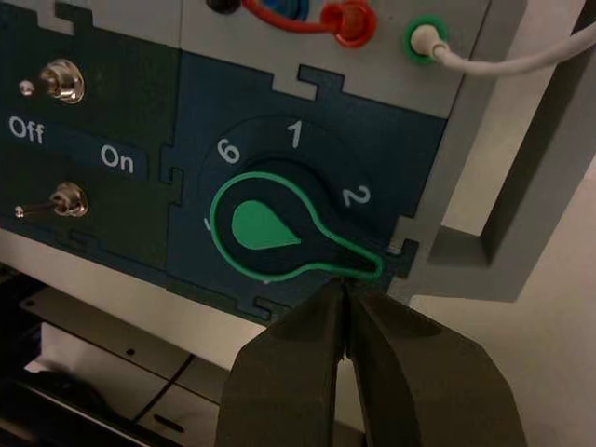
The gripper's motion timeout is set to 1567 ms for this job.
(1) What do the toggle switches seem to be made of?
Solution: They seem to be made of shiny metal.
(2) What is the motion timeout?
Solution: The motion timeout is 1567 ms.
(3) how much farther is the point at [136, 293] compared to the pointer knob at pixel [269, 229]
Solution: Approx. 18.4 cm
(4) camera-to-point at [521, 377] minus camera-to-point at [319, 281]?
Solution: Approx. 8.7 cm
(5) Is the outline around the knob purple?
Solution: No, it's green.
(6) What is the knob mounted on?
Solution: It is mounted on a dark panel with switches and plugged-in cables.
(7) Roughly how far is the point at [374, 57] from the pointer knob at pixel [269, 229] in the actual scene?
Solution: Approx. 6.7 cm
